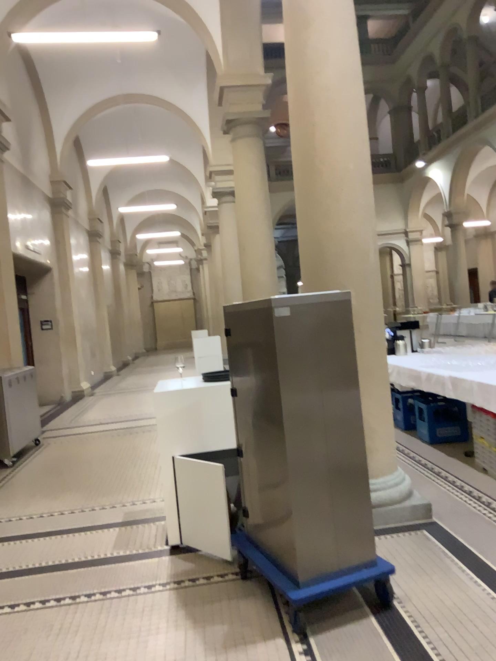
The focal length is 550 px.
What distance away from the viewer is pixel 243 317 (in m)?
2.71

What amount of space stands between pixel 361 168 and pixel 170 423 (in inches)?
80.7

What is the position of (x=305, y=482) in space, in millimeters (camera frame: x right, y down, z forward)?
(251, 693, 2449)

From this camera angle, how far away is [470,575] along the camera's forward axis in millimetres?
2779

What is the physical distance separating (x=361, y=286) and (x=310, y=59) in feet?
4.96

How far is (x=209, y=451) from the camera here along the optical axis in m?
3.30

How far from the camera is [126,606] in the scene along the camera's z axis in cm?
277

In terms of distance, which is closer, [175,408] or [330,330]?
[330,330]

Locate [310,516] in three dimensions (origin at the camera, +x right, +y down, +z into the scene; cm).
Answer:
(27, 85, 245)

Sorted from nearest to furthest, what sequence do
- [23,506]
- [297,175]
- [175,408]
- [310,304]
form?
1. [310,304]
2. [175,408]
3. [297,175]
4. [23,506]

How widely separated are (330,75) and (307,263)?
123cm

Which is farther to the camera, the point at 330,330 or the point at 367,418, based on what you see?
the point at 367,418

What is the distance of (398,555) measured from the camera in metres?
3.06

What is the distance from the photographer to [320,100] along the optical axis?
11.6ft

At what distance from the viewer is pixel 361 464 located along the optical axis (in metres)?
2.59

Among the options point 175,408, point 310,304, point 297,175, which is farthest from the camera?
point 297,175

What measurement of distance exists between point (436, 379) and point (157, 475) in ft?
8.66

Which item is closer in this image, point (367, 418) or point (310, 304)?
point (310, 304)

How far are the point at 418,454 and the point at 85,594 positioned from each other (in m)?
3.00

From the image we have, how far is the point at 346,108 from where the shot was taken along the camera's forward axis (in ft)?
11.6

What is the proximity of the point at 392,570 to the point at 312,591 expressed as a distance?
2.14 ft

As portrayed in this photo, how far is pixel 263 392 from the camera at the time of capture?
2.58 m

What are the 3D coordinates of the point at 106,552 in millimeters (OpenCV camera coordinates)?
(-908, 1422, 3461)
